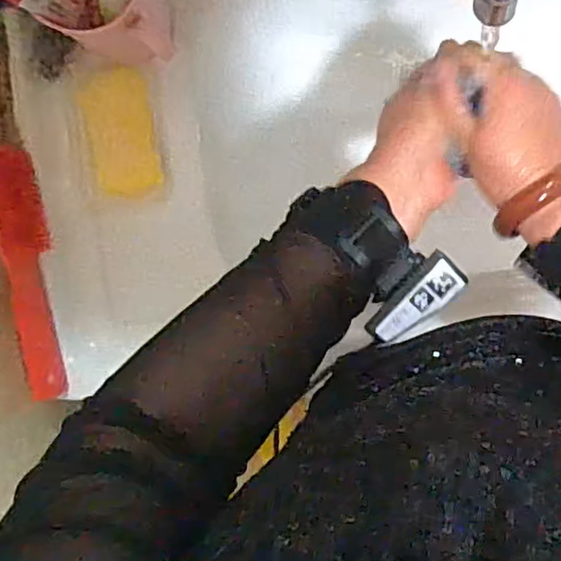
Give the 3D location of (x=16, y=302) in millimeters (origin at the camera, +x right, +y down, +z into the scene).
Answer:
(-197, 15, 549)

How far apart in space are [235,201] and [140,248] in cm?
9.4

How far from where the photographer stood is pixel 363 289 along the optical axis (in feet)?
1.21

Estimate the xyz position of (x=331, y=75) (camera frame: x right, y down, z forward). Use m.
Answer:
(0.056, -0.206, 0.600)

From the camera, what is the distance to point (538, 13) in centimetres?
64.4

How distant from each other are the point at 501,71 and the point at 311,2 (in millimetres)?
275

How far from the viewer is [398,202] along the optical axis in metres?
0.37

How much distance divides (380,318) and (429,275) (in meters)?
0.04

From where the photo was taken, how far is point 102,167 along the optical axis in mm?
578

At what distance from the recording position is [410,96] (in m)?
0.39

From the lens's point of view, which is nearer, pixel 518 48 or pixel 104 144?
pixel 104 144

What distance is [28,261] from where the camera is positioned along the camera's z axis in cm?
56.0

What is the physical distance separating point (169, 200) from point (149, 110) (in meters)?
0.08

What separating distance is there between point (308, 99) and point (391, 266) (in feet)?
0.96

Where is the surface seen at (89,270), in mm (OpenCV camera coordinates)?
(-154, -11, 584)

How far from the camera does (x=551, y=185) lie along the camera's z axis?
0.35 meters

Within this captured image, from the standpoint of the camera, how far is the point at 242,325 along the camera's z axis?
1.166 feet

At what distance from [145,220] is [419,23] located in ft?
1.06

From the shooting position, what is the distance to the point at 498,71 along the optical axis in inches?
13.68
